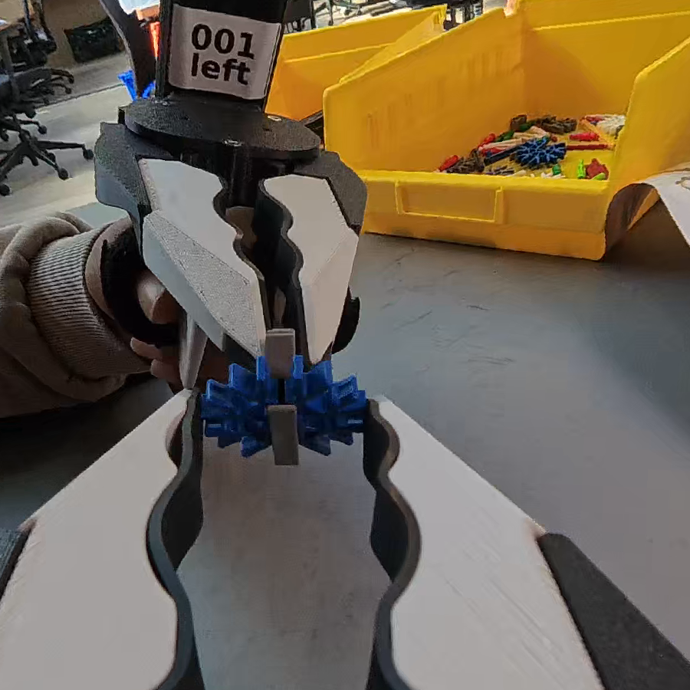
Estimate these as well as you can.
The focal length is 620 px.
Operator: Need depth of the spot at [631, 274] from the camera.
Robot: 39.4 centimetres.
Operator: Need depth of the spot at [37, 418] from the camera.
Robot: 36.5 centimetres.
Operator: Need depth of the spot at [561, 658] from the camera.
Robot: 7.1 centimetres.
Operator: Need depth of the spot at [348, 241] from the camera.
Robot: 19.9 centimetres.
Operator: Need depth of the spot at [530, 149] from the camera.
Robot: 56.4 centimetres.
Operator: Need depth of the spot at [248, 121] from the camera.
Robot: 25.6 centimetres.
